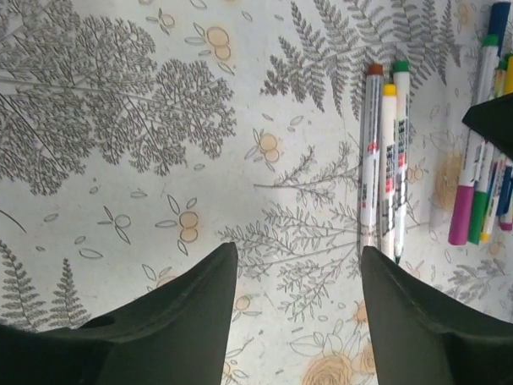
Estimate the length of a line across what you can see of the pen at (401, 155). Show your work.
True size ≈ 12.9 cm
Edges: (401, 60), (401, 255)
Size in pixels = 255 − 60 = 195 px
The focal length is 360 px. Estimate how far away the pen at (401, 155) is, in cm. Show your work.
Depth = focal length × true size / size in pixels = 360 × 12.9 / 195 = 23.8 cm
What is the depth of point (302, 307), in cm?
23.0
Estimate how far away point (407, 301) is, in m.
0.089
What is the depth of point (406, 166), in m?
0.242
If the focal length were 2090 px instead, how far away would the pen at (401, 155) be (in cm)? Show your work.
Depth = focal length × true size / size in pixels = 2090 × 12.9 / 195 = 138.3 cm
